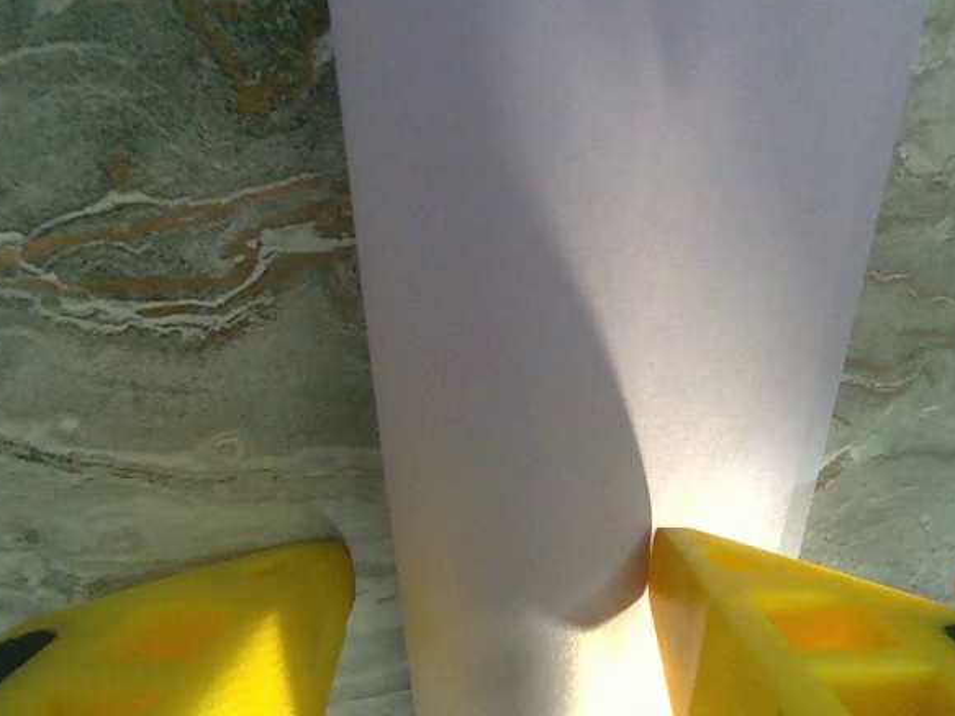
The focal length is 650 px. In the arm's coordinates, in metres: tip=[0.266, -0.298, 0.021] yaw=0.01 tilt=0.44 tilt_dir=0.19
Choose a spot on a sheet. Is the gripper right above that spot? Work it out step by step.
Sheet: at (605, 225)
Where the gripper would land: (490, 565)
Error right in the image ~ 0.018 m
Error up in the image ~ 0.047 m
Image right, in the arm's axes = (cos(yaw), sin(yaw)) = (cos(0.01), sin(0.01)) = (1.000, 0.010)
Image up, in the arm's axes = (-sin(yaw), cos(yaw)) = (-0.010, 1.000)
Move = error right * image right + error up * image up = 0.018 * (1.000, 0.010) + 0.047 * (-0.010, 1.000) = (0.018, 0.047) m
Goal = tip + move = (0.266, -0.298) + (0.018, 0.047) = (0.284, -0.251) m
Length of the move = sqrt(0.018**2 + 0.047**2) = 0.050 m
Lined up (within 0.02 m)? 0.050 >= 0.02, so no
